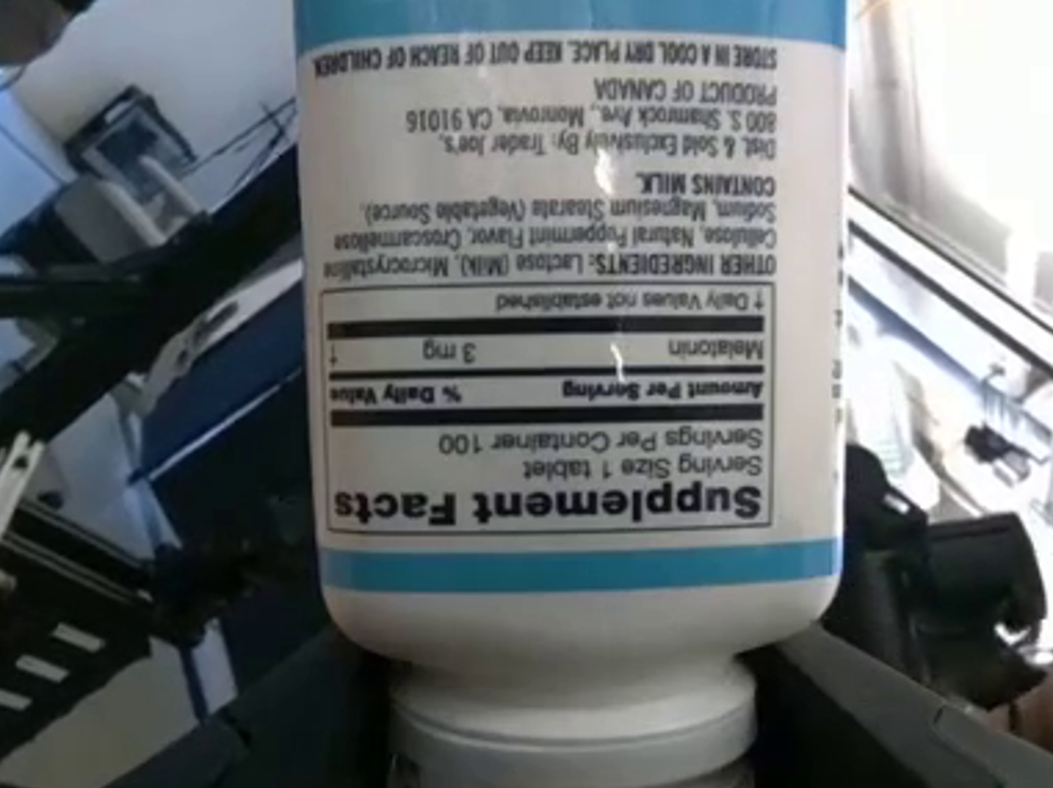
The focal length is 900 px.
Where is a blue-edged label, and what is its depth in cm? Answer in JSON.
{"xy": [802, 559], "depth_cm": 8.1}
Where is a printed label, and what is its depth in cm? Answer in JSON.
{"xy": [562, 228], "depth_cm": 7.5}
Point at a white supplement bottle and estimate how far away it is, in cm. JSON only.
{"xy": [576, 128], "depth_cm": 7.4}
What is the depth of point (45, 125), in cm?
381.0
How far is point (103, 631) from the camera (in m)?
0.73
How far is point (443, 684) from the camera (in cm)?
8.4
